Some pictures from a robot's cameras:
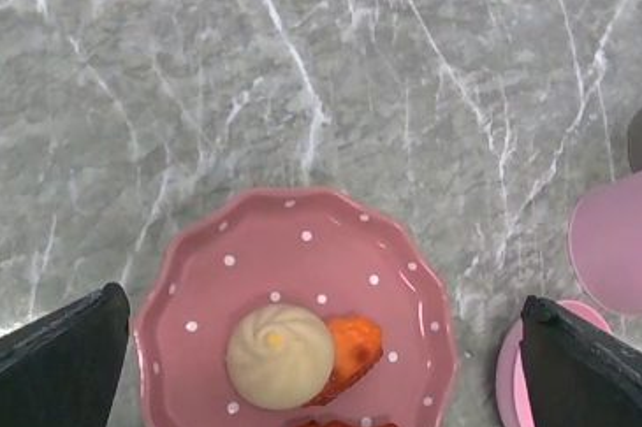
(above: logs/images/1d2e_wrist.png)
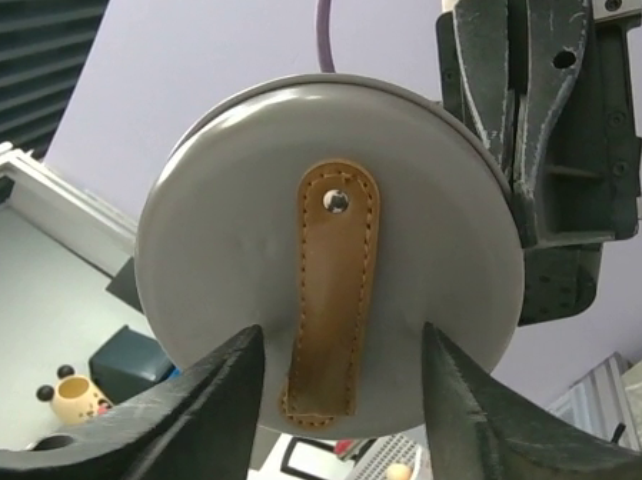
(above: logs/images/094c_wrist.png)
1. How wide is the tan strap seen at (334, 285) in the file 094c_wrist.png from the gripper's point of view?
Probably around 17 mm.
